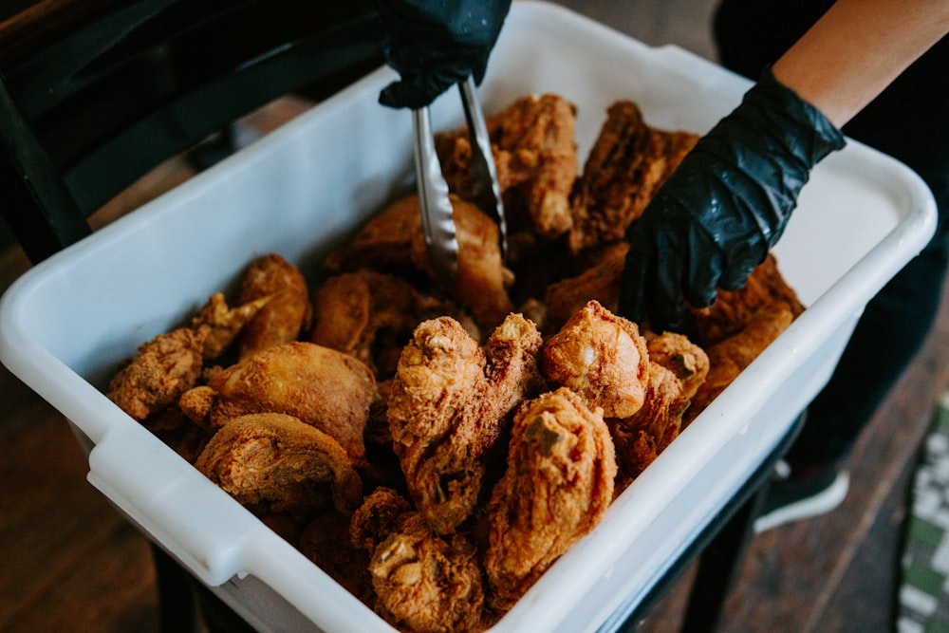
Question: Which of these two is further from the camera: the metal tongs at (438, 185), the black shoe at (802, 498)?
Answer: The farther one is the black shoe.

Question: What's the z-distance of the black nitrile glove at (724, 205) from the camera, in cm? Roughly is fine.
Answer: 90 cm from the camera.

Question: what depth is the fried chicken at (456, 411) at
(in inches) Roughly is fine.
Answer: About 29 in.

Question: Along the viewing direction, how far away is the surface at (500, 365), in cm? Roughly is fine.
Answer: I'd estimate 75 cm.

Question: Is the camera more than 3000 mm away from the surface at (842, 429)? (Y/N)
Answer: N

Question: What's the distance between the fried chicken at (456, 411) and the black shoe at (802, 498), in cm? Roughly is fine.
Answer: Best guess: 70 cm.

